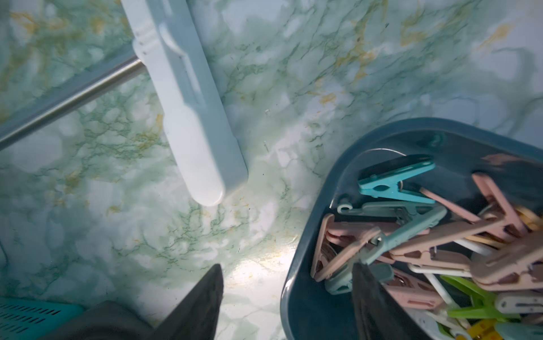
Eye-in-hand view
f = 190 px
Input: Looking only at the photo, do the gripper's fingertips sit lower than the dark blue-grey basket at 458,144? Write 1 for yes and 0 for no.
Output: 1.
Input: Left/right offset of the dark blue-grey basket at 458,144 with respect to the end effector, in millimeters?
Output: For the dark blue-grey basket at 458,144: 106 millimeters right.
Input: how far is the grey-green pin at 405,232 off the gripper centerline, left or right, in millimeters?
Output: My estimate is 87 millimeters right.
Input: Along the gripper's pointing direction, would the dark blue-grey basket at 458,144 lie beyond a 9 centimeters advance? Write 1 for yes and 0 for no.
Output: 0
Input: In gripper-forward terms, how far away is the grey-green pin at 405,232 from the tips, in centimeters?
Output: Still 3.9 centimeters.
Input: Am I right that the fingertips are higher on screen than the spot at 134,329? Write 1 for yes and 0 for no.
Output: 1.
